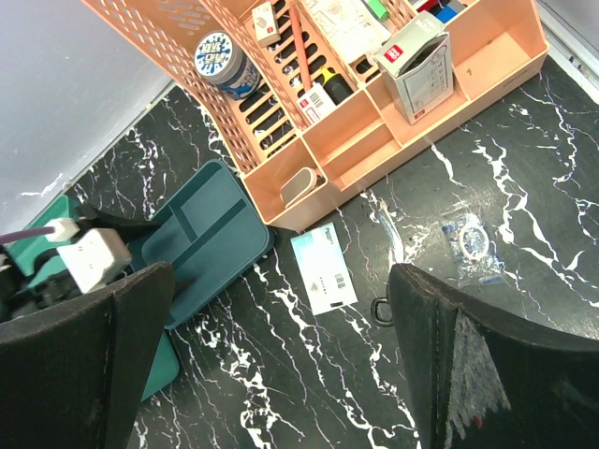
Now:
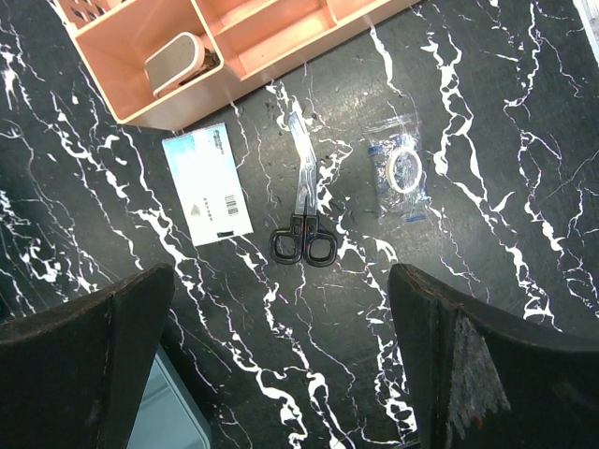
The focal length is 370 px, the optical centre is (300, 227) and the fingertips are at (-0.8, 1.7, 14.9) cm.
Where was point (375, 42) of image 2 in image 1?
[436, 153]
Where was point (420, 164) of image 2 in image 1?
[486, 235]
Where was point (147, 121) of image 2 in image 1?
[281, 223]
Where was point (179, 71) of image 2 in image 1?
[301, 190]
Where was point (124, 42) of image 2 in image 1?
[268, 180]
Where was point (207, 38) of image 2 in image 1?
[318, 169]
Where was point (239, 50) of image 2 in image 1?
[339, 174]
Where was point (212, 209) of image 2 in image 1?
[326, 285]
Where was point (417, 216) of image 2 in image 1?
[493, 279]
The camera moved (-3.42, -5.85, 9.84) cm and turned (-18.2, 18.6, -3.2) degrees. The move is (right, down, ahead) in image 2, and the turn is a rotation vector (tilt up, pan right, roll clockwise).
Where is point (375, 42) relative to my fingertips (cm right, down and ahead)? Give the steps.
Same point in image 1: (436, 153)
Lens distortion: small
With the camera's turn undone = (436, 153) rotated by (18.2, -18.6, 3.2) degrees = (325, 32)
Disparity in x = 325 - 375 = -50 px
Pixels from centre = 325 - 300 = 25 px
Depth = (focal length * move right - pixels from centre * move ahead) / disparity = (370 * (-3.42) - 25 * 9.84) / (-50) = (-1265.4 - 246) / (-50) = -1511.4 / (-50) = 30.2 cm
Right of the camera: about 6.3 cm
Down from the camera: about -15.3 cm
Offset = (right, down, depth) - fingertips = (6.3, -15.3, 30.2) - (-0.8, 1.7, 14.9) = (7.1, -17.0, 15.3) cm
Between the fingers? no
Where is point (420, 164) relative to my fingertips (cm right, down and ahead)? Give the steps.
Same point in image 1: (486, 235)
Lens distortion: small
With the camera's turn undone = (486, 235) rotated by (18.2, -18.6, 3.2) degrees = (359, 125)
Disparity in x = 359 - 420 = -61 px
Pixels from centre = 359 - 300 = 59 px
Depth = (focal length * move right - pixels from centre * move ahead) / disparity = (370 * (-3.42) - 59 * 9.84) / (-61) = (-1265.4 - 580.56) / (-61) = -1845.96 / (-61) = 30.3 cm
Right of the camera: about 9.9 cm
Down from the camera: about -5.3 cm
Offset = (right, down, depth) - fingertips = (9.9, -5.3, 30.3) - (-0.8, 1.7, 14.9) = (10.7, -7.0, 15.4) cm
Between the fingers? no
